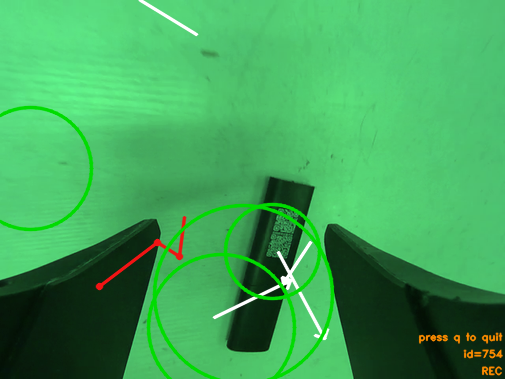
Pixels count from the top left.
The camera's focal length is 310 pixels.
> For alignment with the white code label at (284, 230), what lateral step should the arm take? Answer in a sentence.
For the fingers to line up with the white code label at (284, 230), the hand should shift 3.1 cm right.
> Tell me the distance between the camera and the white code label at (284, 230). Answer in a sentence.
In camera coordinates, the white code label at (284, 230) has a depth of 25.1 cm.
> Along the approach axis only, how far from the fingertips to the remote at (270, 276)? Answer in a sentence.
The approach-axis offset between the TCP and the remote at (270, 276) is 2.8 cm.
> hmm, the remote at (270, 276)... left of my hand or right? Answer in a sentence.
The side of the gripper that the remote at (270, 276) is on is the right.
